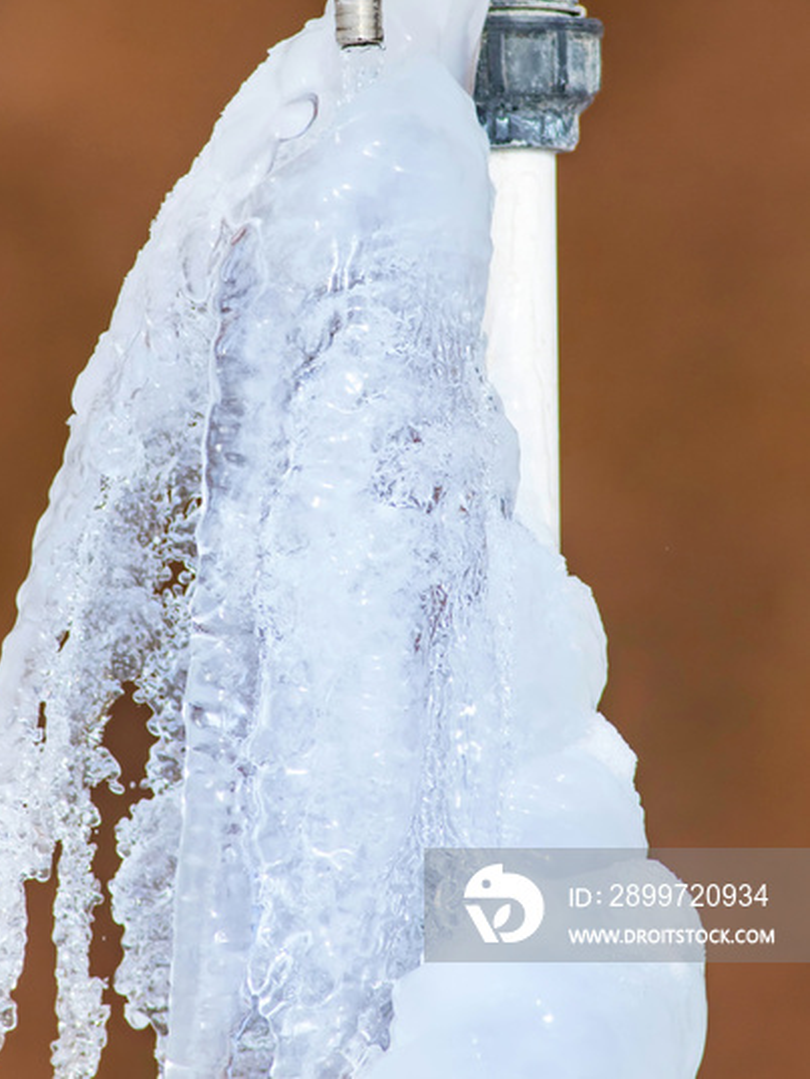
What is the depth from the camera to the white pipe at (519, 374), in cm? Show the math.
Opposite edges: (519, 148), (524, 520)
Real size across the line of sight ≈ 14.1 cm
Size in pixels = sqrt((524 - 519)^2 + (520 - 148)^2) = 372 px
Focal length ≈ 8040 px
Distance = focal length * real size / size in pixels = 8040 * 14.1 / 372 = 304.7 cm
